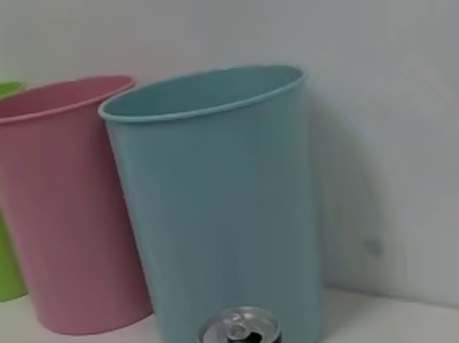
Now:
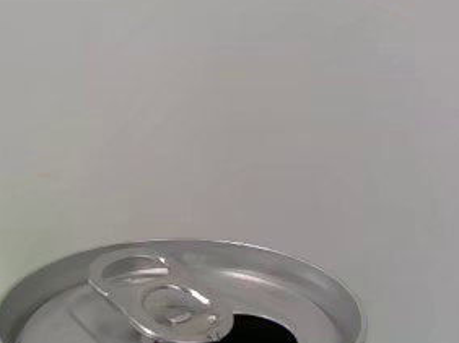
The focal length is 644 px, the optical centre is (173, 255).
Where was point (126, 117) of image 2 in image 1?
out of view
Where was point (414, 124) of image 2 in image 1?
out of view
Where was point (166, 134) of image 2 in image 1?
out of view
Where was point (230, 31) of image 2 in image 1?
out of view
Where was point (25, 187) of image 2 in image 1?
out of view
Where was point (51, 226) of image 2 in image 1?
[28, 8]
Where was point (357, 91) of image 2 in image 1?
out of view
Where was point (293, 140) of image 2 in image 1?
out of view
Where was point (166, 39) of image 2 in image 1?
out of view
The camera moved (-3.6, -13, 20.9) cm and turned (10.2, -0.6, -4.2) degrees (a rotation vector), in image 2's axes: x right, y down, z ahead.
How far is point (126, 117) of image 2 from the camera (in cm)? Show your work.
Same point in image 1: out of view, so can't triangulate
Depth ≈ 45.3 cm
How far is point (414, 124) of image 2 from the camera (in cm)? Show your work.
Same point in image 1: out of view, so can't triangulate
Depth ≈ 33.2 cm
